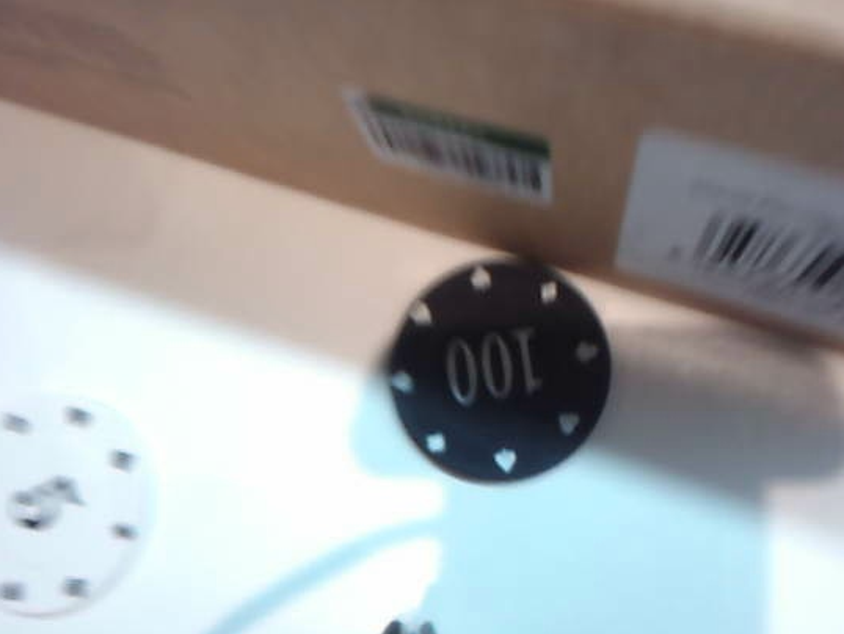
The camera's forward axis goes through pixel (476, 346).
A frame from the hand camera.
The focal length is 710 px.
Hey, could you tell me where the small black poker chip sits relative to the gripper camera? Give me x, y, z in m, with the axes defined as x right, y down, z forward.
0.004, 0.002, 0.122
